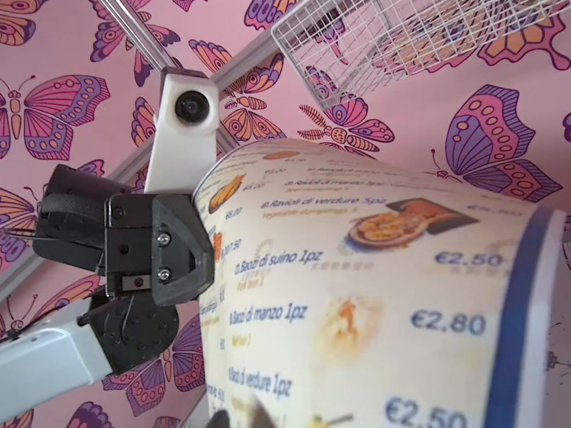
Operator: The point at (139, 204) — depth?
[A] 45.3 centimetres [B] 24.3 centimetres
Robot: B
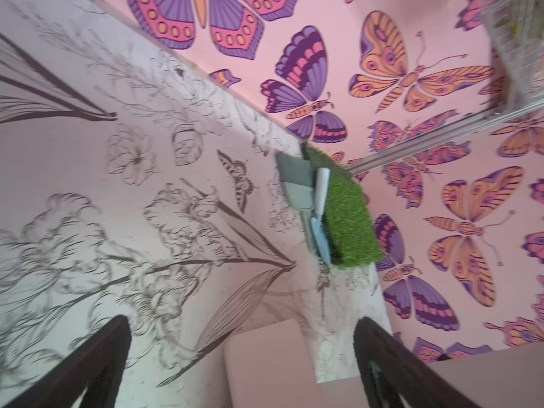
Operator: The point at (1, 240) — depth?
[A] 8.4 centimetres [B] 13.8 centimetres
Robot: B
